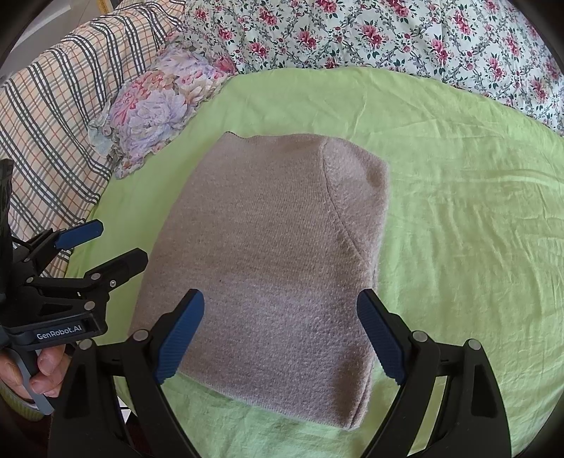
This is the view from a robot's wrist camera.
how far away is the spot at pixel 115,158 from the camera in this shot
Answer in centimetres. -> 43.2
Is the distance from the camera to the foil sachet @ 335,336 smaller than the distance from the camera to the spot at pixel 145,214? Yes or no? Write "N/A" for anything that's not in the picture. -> N/A
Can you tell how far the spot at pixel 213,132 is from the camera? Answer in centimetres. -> 39.6
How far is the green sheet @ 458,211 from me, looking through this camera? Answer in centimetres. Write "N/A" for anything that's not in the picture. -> 19.5
